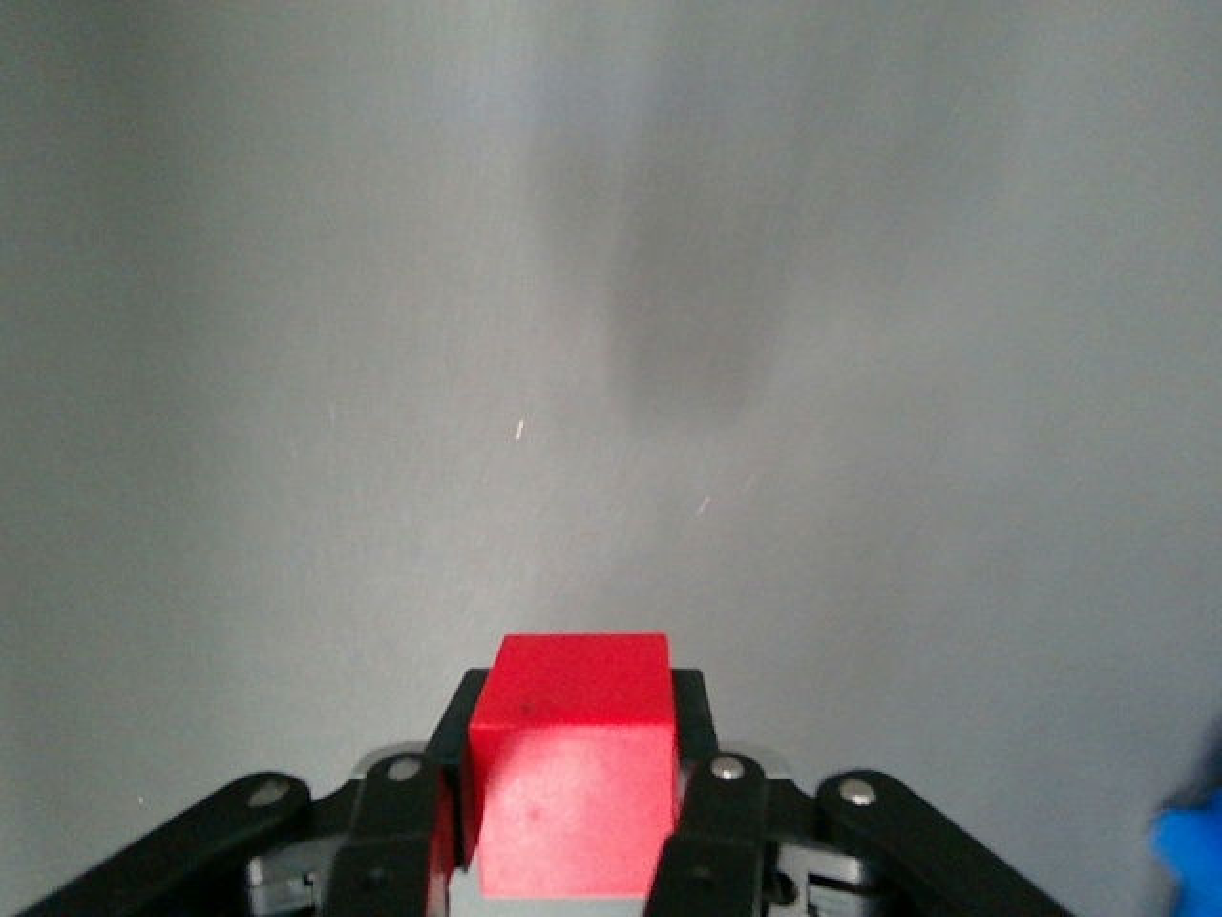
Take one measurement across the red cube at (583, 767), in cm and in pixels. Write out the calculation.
True size ≈ 3.5 cm
Edges: (464, 767), (678, 767)
Size in pixels = 678 − 464 = 214 px
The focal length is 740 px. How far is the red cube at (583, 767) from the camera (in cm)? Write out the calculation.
Distance = focal length × true size / size in pixels = 740 × 3.5 / 214 = 12.1 cm
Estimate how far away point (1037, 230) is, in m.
0.230
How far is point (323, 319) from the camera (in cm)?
23.6
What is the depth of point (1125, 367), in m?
0.244
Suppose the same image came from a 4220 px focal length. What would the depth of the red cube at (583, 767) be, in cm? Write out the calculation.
Distance = focal length × true size / size in pixels = 4220 × 3.5 / 214 = 69.0 cm
